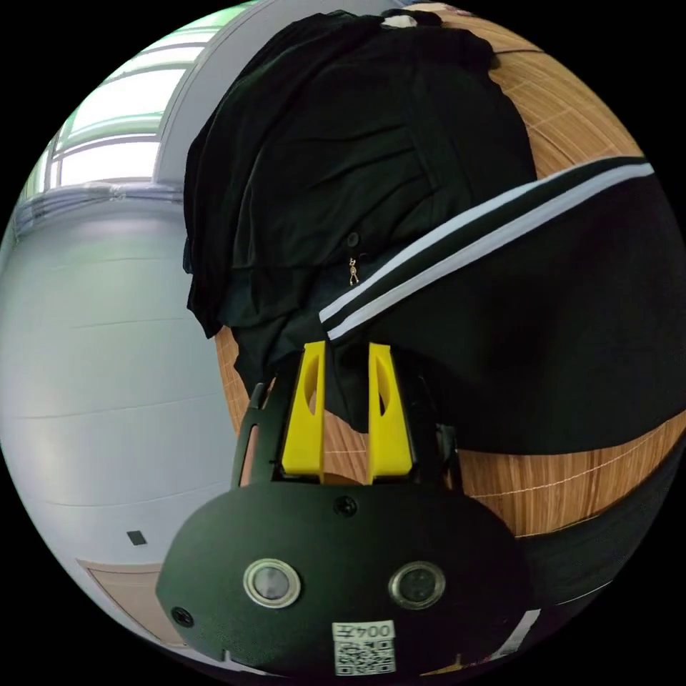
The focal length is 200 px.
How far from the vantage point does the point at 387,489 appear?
0.05m

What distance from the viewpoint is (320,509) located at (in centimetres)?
4.5
